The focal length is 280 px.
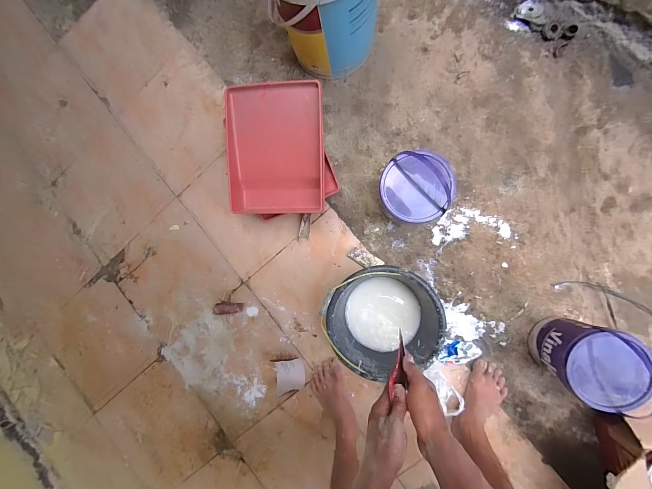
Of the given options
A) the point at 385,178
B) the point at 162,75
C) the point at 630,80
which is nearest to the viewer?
the point at 385,178

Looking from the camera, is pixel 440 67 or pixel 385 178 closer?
pixel 385 178

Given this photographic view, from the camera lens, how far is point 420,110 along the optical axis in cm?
89.6

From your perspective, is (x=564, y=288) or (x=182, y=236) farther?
(x=182, y=236)

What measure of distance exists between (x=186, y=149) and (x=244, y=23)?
1.573 ft

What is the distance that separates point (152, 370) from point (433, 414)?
1056 mm

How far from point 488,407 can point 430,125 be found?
879 millimetres

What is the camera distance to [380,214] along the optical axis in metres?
0.906

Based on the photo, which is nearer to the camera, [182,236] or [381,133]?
[381,133]

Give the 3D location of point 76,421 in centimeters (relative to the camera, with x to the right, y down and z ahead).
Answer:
(-100.6, 71.1, 112.9)

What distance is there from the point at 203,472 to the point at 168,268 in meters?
0.754

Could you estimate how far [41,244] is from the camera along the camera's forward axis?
1.077 meters

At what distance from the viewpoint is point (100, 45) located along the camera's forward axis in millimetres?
1024

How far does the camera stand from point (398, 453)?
1.319ft

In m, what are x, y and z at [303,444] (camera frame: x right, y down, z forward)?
(-0.079, 0.701, 0.981)

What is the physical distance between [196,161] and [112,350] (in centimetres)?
79.5

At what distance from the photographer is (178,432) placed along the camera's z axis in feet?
3.392

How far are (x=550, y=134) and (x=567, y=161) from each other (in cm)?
9.4

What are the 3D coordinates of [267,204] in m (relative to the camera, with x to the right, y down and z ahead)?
(-0.187, -0.127, 0.891)

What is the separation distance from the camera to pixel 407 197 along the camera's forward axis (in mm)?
745

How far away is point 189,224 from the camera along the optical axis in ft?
3.327

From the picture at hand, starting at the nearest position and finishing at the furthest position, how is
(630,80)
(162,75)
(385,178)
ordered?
(385,178) → (630,80) → (162,75)

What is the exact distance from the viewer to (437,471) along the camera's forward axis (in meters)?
0.373
